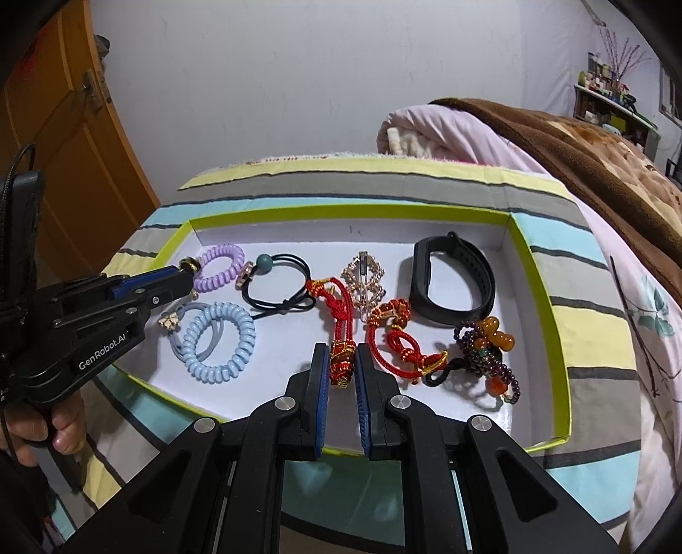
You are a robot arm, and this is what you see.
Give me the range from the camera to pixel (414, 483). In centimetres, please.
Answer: Roughly 4.6 cm from the viewpoint.
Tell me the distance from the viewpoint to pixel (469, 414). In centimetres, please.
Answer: That's 10.9 cm.
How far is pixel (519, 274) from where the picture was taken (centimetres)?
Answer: Looks like 14.0 cm.
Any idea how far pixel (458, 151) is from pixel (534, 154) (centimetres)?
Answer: My estimate is 15.1 cm.
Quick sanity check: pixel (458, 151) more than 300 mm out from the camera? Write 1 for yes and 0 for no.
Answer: 1
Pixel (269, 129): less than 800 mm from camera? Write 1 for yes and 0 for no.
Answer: 0
